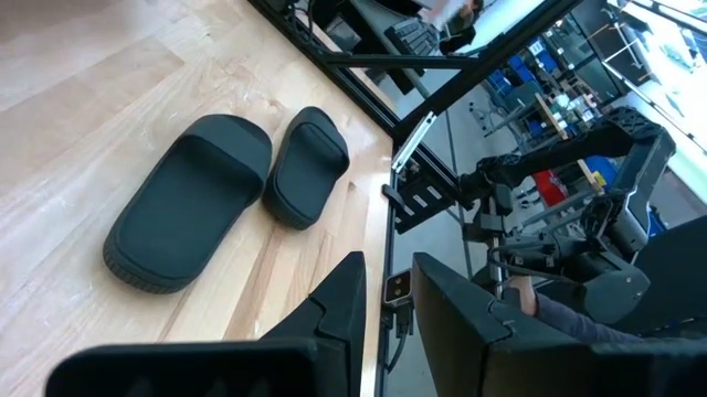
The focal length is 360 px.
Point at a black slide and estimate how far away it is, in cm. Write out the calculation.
Position in the image: (204, 182)
Edges: (151, 173), (226, 231)
Size in pixels = sqrt((226 - 151)^2 + (231 - 173)^2) = 95 px
Physical size ≈ 8.2 cm
Distance from the camera = focal length * physical size / size in pixels = 360 * 8.2 / 95 = 31.1 cm
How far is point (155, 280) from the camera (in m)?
0.268
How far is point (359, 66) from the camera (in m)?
0.724
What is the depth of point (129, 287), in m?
0.278
